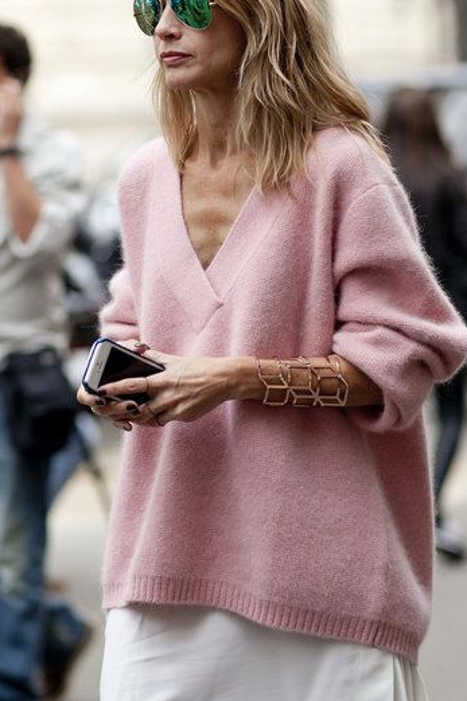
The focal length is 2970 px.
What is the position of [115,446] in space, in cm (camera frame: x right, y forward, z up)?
(-73, 1843, -59)

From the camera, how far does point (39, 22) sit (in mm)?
53436

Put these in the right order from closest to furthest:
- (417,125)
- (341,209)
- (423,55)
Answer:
(341,209) < (417,125) < (423,55)

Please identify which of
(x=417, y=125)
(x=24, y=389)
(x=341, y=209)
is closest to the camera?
(x=341, y=209)

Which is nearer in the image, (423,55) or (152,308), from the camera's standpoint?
(152,308)

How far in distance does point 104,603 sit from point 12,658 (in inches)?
140

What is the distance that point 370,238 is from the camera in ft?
15.4

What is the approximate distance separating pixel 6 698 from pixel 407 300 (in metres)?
4.05

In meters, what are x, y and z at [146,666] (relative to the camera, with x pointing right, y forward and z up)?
(-0.14, 4.81, -0.51)

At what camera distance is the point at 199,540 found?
4.80m

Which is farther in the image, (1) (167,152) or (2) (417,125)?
(2) (417,125)

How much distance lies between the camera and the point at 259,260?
4.72m

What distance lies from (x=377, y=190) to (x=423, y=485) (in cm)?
55

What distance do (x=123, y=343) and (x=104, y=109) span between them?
48.7 meters

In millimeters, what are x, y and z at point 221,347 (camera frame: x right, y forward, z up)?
(-19, 4779, 4)

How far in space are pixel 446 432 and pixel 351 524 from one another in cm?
814

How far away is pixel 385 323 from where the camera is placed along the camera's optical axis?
15.5 ft

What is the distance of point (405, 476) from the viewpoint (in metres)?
4.95

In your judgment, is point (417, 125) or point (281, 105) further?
point (417, 125)

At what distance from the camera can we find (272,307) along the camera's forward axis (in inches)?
186

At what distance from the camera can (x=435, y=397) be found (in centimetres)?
1478

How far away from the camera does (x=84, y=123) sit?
53.3 metres

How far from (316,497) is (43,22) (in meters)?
49.2
